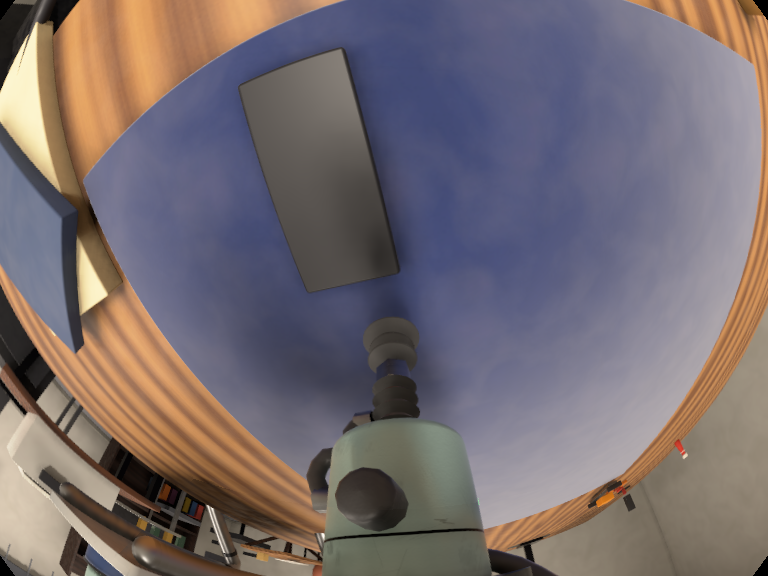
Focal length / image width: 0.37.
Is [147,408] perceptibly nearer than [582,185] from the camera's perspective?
No

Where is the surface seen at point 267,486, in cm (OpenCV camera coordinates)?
(-18.4, 31.4, 34.2)

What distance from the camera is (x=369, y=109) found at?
0.106 m

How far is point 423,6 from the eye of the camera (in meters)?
0.080

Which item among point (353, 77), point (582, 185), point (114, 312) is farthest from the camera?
point (114, 312)

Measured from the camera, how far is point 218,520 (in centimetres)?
59.2

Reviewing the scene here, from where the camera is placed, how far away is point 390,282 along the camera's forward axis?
0.489 feet

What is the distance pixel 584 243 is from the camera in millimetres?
138

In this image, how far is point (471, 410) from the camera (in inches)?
8.29

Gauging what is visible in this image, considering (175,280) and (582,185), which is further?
(175,280)

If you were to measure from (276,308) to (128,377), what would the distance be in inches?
10.14

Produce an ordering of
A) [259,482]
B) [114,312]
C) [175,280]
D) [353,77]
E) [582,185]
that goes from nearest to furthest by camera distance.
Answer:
[353,77]
[582,185]
[175,280]
[114,312]
[259,482]

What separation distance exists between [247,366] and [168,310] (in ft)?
0.231

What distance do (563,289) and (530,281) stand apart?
0.028 m

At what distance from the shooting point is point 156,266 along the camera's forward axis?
0.139 meters

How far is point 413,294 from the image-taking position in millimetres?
153

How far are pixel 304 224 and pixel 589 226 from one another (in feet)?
0.518

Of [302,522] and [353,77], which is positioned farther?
[302,522]

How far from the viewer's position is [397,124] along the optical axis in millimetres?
110

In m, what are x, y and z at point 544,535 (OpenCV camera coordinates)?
(1.064, 1.641, 1.133)

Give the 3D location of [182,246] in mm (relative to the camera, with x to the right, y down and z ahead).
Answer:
(-117, -24, 134)

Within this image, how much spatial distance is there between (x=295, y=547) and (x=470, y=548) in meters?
5.255

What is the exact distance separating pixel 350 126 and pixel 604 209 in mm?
148
